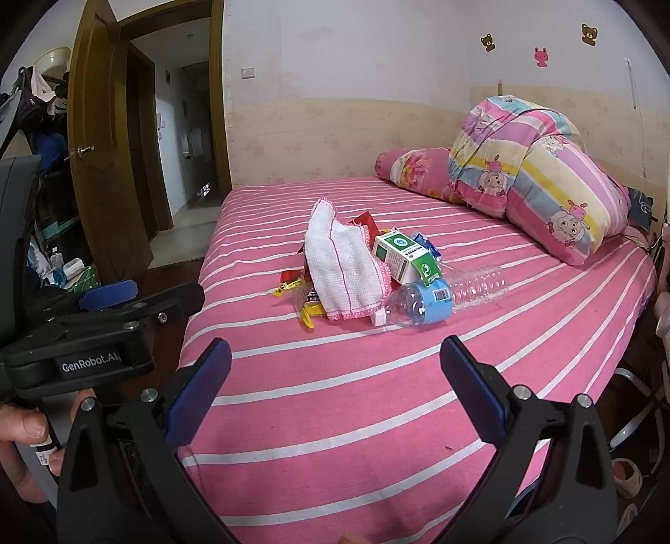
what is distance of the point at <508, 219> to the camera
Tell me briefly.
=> About 0.720 m from the camera.
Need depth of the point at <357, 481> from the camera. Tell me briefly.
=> Looks like 0.167 m.
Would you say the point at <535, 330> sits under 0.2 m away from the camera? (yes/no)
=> No.
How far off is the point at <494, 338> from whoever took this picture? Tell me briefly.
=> Close to 0.296 m.
